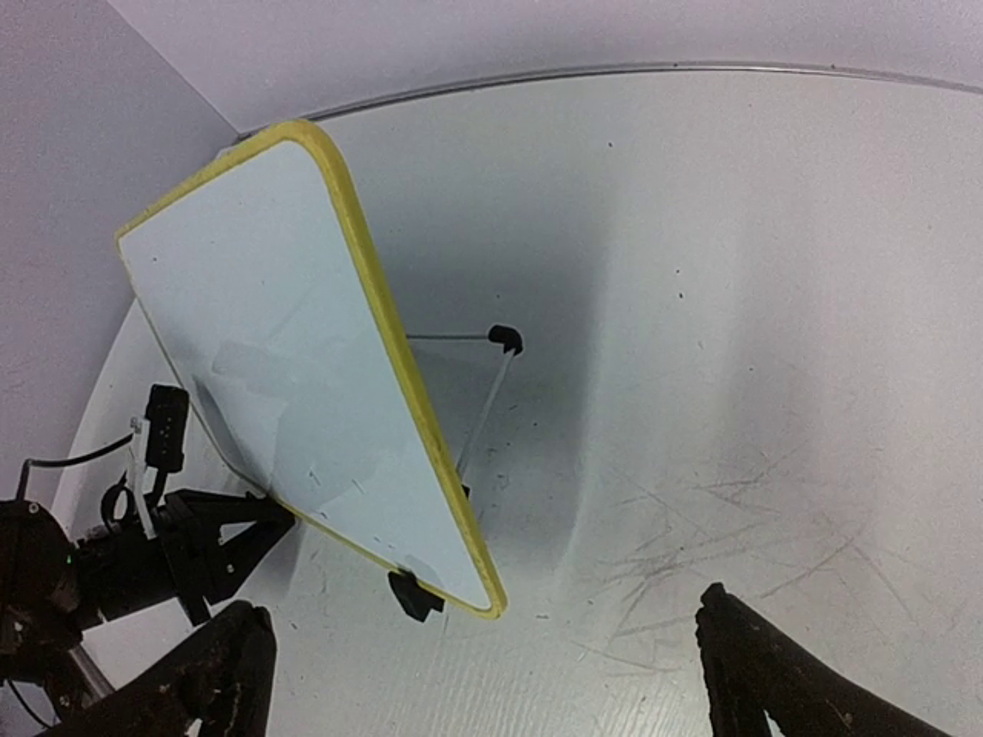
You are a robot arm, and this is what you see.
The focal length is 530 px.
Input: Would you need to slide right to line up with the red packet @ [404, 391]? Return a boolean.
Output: I can't answer that: there isn't a red packet in the photo.
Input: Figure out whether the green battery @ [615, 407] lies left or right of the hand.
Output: No green battery in view, so I can't say.
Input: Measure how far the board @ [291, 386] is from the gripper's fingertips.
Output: I'd put it at 15.2 centimeters.
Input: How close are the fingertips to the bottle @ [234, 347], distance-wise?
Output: There isn't a bottle in this view.
